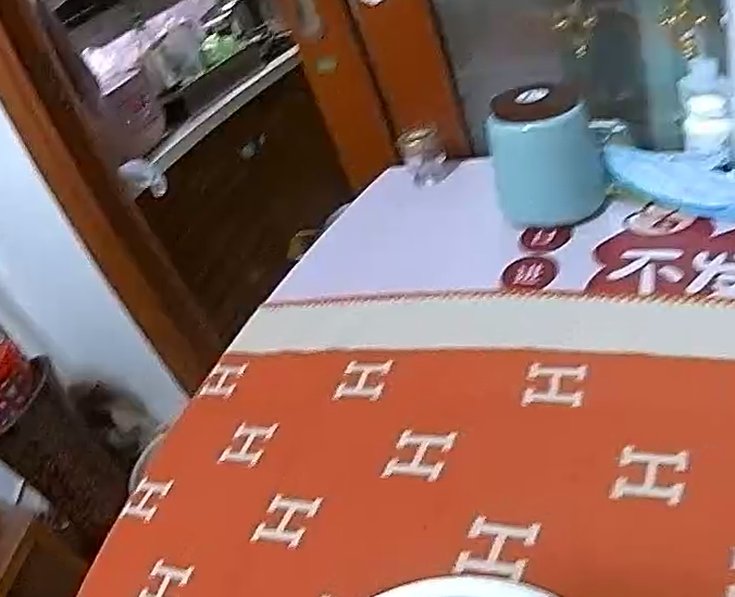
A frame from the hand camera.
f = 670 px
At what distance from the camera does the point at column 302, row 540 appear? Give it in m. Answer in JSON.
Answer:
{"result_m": 0.475}
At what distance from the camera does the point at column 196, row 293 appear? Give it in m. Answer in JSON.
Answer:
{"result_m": 1.616}
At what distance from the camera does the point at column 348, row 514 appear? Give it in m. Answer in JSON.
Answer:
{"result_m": 0.479}
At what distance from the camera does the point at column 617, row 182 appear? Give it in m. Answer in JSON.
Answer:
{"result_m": 0.700}
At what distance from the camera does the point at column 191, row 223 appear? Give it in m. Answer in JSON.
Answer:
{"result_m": 1.616}
